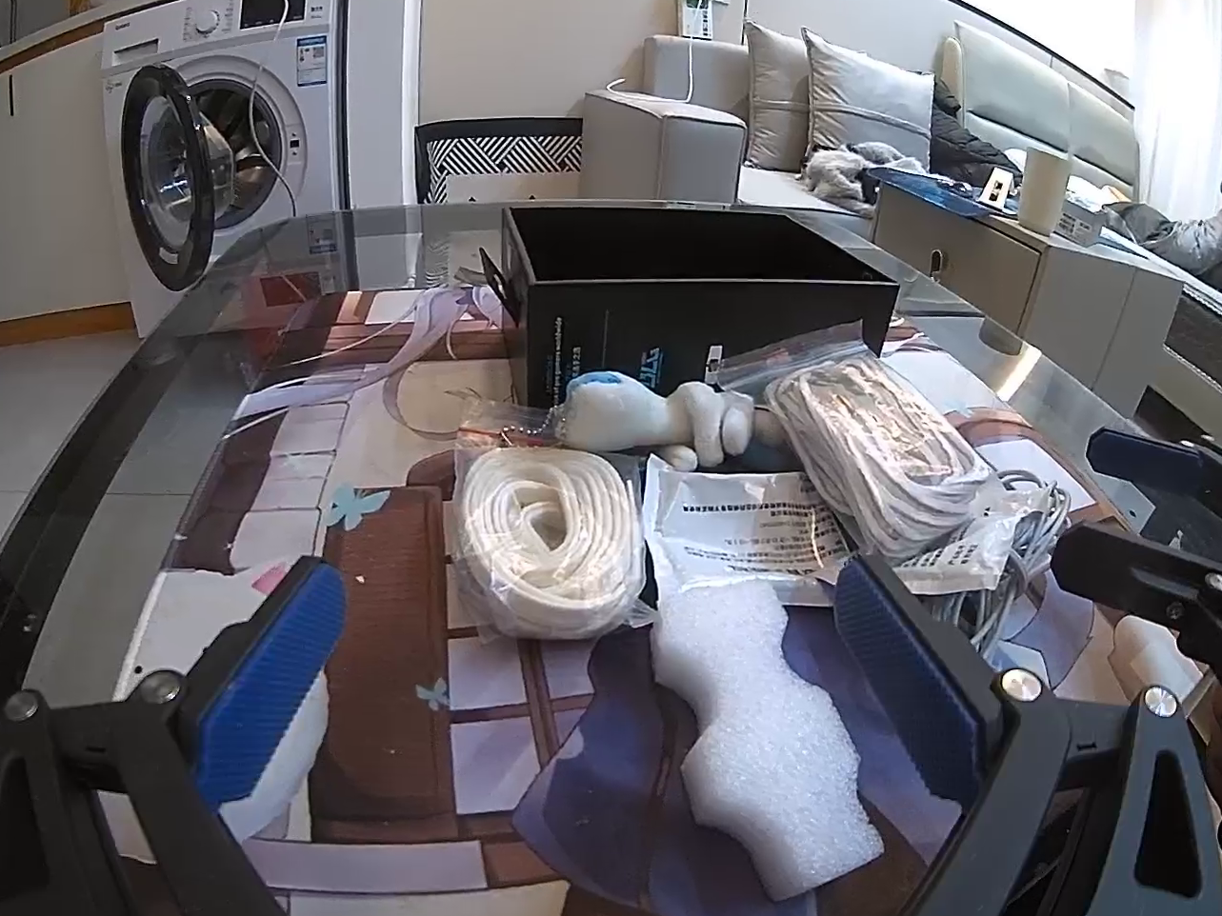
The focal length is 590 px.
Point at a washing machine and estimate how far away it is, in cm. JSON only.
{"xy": [249, 60], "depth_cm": 94.1}
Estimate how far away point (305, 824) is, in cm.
10.4
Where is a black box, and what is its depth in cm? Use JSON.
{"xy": [651, 296], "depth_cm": 22.5}
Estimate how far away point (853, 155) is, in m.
1.26
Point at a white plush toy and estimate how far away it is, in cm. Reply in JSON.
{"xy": [703, 425], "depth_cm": 22.0}
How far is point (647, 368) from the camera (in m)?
0.24
